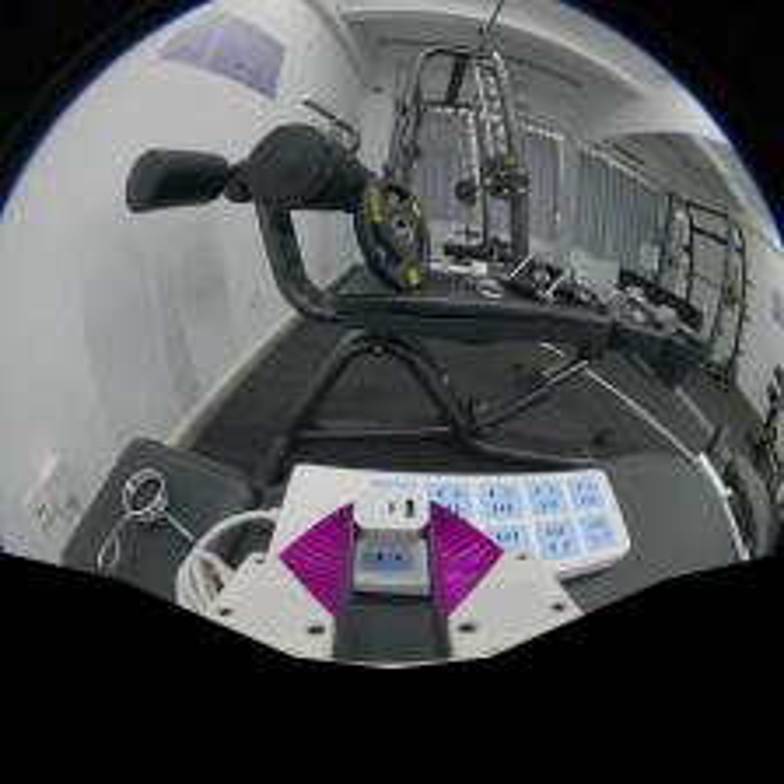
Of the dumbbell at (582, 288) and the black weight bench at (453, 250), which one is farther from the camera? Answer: The black weight bench
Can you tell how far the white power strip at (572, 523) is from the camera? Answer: Roughly 20.6 cm
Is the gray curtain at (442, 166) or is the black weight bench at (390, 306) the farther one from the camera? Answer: The gray curtain
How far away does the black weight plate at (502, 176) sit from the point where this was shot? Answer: Roughly 143.7 cm
